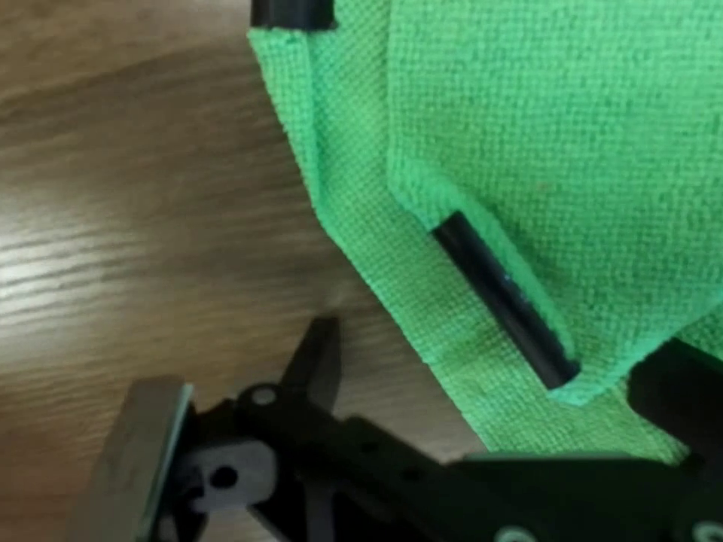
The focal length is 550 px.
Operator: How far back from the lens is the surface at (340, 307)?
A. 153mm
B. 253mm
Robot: A. 153mm
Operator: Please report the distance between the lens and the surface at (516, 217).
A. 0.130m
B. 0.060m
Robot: A. 0.130m
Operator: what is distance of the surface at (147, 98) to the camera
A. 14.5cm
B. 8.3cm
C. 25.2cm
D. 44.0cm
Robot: A. 14.5cm
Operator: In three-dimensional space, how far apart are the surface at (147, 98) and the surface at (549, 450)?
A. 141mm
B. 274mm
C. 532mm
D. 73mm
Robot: A. 141mm
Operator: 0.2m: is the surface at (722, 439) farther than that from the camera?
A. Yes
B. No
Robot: B. No
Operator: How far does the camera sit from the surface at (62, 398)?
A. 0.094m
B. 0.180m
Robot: B. 0.180m
